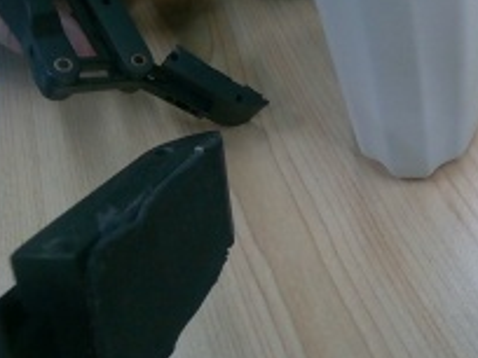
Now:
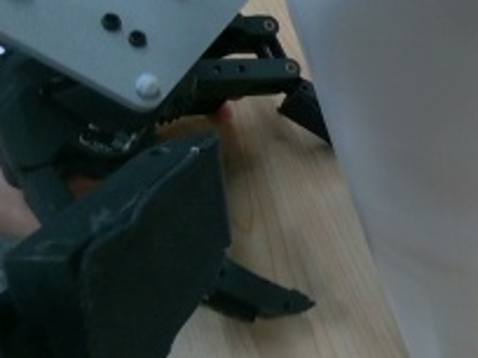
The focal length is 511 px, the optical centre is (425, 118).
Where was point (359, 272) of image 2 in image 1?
[315, 89]
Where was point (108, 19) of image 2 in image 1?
out of view
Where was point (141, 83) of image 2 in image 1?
out of view
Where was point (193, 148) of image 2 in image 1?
on the gripper
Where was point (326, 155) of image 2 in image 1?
out of view
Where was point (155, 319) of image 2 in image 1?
on the gripper
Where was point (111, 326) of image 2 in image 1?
on the gripper
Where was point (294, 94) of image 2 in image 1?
out of view
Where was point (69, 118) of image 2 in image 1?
out of view
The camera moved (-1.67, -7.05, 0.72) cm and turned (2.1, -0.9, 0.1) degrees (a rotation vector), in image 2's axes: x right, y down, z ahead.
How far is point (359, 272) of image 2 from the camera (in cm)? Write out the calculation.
In image 1: (315, 89)
Lens distortion: small
With the camera's turn undone = (315, 89) rotated by (-2.1, 0.9, -0.1) degrees = (323, 108)
Shift in y = 108 − 272 = -164 px
Pixels from centre = 108 − 118 = -10 px
Depth = (focal length × move down − pixels from centre × move ahead) ÷ shift = (511 × (-7.05) − (-10) × 0.72) ÷ (-164) = (-3602.55 − (-7.2)) ÷ (-164) = -3595.35 ÷ (-164) = 21.9 cm
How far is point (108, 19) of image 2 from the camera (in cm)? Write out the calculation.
In image 1: out of view, so can't triangulate
Depth by eye ≈ 13.5 cm
